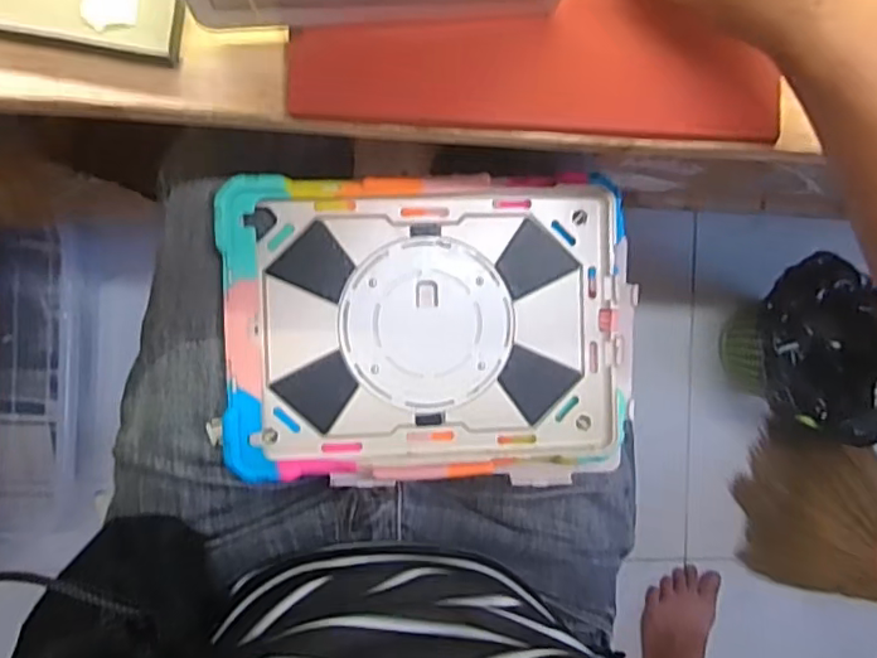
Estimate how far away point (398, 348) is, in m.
0.451
